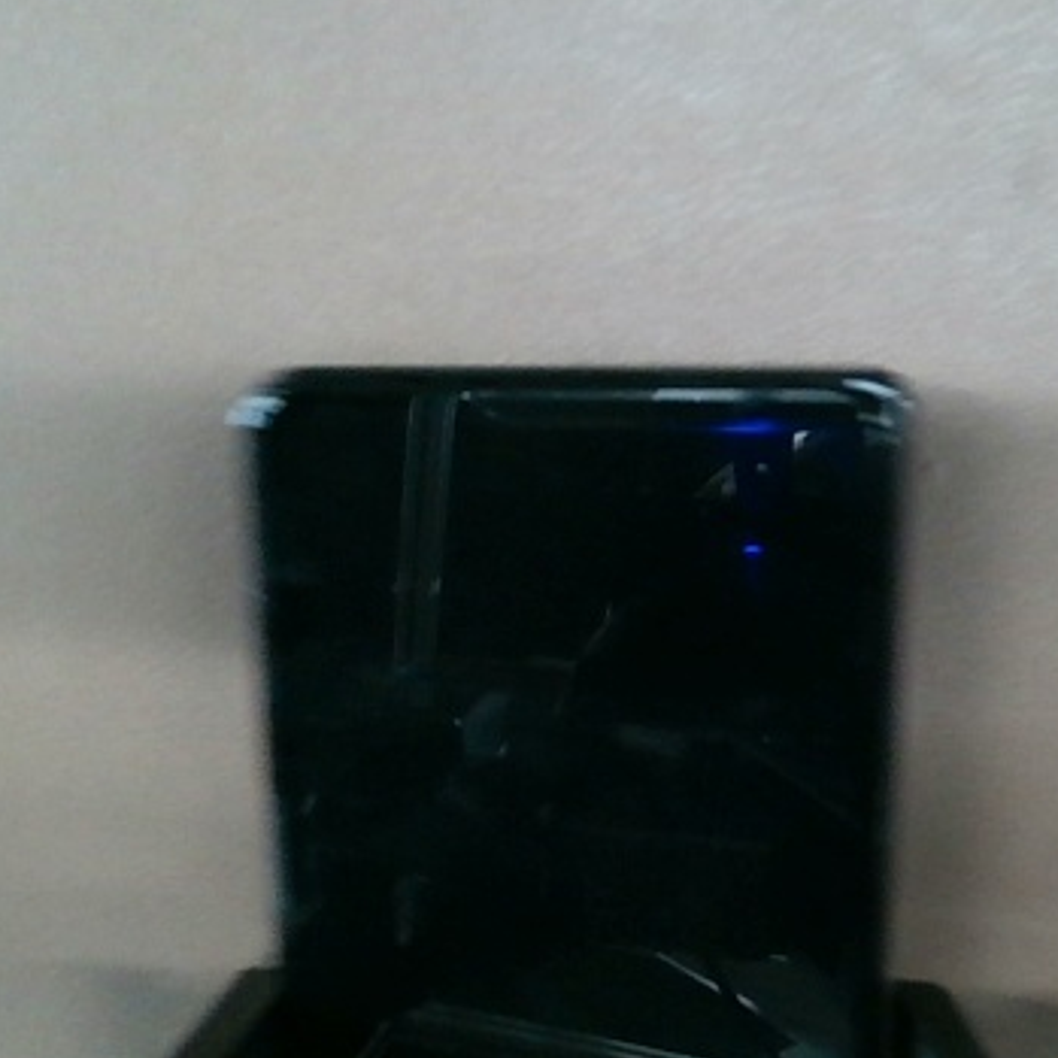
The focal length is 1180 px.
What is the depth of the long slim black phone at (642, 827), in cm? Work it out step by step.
Actual size ≈ 6.6 cm
Opposite edges: (280, 827), (883, 827)
Size in pixels = 883 − 280 = 603 px
Distance from the camera = focal length × actual size / size in pixels = 1180 × 6.6 / 603 = 12.9 cm
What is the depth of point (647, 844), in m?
0.125
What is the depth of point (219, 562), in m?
0.134
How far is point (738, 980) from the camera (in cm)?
12.6
